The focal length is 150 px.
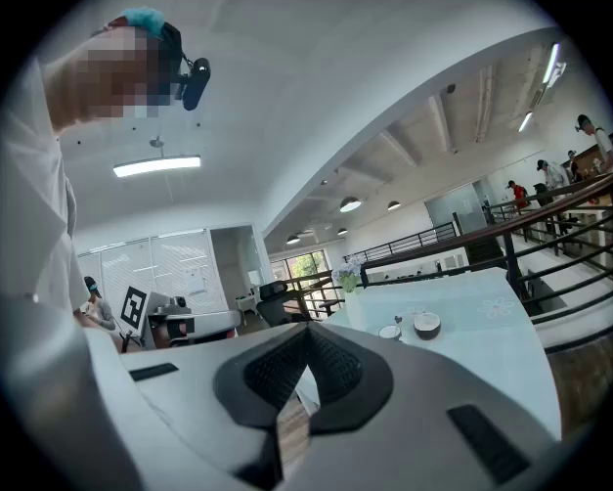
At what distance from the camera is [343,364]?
0.214 ft

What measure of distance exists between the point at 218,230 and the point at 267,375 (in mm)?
3313

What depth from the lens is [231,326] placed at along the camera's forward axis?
16.9 centimetres

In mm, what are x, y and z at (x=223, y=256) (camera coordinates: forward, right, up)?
(4081, -2489, -333)

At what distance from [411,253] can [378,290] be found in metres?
0.41

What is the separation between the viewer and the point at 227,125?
1906 millimetres

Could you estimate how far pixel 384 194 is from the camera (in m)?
5.54

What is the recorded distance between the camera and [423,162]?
4.11 m

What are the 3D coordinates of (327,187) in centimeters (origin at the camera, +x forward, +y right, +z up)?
(469.0, 68.0, 193.5)

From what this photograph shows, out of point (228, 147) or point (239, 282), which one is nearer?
point (228, 147)

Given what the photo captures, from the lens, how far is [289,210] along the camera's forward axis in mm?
2555

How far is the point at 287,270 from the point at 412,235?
212.88 inches

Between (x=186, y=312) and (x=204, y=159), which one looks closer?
(x=186, y=312)

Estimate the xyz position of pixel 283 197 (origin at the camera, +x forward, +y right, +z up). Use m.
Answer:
(2.377, -0.391, 0.807)

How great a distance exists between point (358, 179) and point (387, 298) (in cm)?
476.0

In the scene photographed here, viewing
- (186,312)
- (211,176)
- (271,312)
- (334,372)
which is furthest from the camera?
(211,176)

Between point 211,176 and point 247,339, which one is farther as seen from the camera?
point 211,176

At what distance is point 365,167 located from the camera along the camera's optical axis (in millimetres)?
4154

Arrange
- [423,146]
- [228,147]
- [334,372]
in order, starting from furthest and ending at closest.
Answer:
[423,146]
[228,147]
[334,372]

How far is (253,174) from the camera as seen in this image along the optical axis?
3.07 metres

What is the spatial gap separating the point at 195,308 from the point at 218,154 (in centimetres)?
288.7

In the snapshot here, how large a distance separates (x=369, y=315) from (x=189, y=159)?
260.1cm

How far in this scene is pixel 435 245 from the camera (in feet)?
3.04
